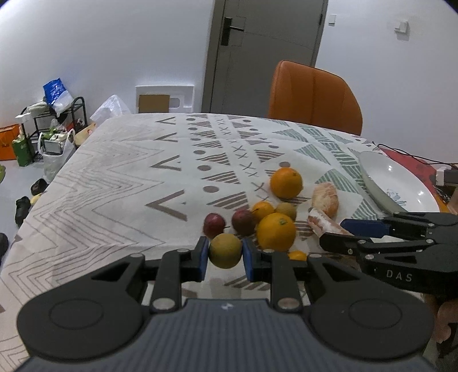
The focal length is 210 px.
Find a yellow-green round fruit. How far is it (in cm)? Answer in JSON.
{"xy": [225, 252], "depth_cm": 13.2}
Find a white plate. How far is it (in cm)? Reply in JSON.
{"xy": [395, 187], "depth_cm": 33.0}
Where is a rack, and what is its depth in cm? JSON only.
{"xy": [51, 112], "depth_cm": 116.0}
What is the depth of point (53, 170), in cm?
115.3
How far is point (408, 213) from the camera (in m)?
0.172
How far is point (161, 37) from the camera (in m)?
1.175
